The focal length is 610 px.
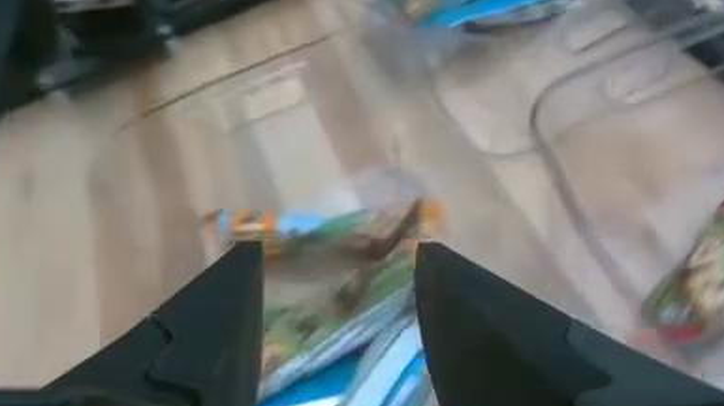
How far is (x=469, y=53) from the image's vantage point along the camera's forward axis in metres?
0.432

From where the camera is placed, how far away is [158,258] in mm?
382

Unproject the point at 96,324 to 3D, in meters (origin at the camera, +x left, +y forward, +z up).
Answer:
(0.162, 0.361, -0.074)

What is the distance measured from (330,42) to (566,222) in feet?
0.742

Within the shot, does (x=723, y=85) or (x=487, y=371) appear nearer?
(x=487, y=371)

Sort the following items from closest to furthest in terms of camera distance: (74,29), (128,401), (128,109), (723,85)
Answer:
(128,401) → (74,29) → (723,85) → (128,109)

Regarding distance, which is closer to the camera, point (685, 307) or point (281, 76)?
point (685, 307)

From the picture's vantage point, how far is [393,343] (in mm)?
273

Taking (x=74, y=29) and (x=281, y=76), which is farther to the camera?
(x=281, y=76)

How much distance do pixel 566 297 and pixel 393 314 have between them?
9.8 cm

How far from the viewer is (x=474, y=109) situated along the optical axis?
405mm

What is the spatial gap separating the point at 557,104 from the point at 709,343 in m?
0.160

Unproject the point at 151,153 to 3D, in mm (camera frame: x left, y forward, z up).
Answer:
(156, 436, 37)

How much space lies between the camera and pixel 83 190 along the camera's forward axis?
42.7cm

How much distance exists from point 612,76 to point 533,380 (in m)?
0.372

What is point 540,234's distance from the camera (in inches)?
13.71

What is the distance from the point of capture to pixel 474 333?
8.4 centimetres

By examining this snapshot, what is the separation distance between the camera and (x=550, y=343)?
0.073 meters

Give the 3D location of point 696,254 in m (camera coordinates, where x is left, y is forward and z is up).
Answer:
(-0.150, 0.301, -0.023)

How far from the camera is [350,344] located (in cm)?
28.7

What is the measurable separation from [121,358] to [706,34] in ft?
1.386

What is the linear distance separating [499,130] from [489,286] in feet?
1.037

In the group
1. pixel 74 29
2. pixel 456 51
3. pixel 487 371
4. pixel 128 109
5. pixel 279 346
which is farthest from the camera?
pixel 128 109
